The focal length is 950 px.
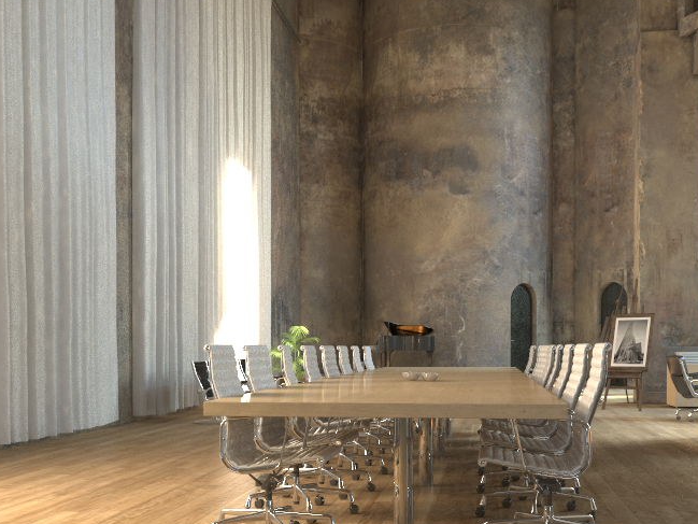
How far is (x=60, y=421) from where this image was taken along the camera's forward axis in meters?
10.2

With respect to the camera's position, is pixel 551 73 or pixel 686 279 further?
pixel 551 73

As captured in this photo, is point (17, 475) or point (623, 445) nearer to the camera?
point (17, 475)

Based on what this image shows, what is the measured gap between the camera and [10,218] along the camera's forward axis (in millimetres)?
9277

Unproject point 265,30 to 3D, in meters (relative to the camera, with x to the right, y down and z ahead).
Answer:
(-1.76, -4.79, 20.42)

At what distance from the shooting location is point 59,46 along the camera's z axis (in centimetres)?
1054

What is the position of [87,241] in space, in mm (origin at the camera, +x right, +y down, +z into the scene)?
(-3019, -230, 10956)

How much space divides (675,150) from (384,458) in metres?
10.7

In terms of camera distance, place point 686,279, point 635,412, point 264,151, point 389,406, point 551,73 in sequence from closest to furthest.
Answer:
point 389,406, point 635,412, point 686,279, point 264,151, point 551,73

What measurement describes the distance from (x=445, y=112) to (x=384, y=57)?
239cm

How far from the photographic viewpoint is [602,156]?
2425 cm

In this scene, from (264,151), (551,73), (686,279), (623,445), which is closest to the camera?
(623,445)

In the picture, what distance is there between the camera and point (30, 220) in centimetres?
967

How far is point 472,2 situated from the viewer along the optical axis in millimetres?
24240

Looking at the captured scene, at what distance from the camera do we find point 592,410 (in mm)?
4363

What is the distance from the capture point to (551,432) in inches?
242

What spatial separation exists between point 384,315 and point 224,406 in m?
20.4

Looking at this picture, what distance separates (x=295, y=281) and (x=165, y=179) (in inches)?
408

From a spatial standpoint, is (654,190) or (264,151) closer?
(654,190)

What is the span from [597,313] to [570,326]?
115cm

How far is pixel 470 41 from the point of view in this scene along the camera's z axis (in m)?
24.2

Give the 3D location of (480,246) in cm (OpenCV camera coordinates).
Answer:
(325, -35, 2370)

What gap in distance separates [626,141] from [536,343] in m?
5.41
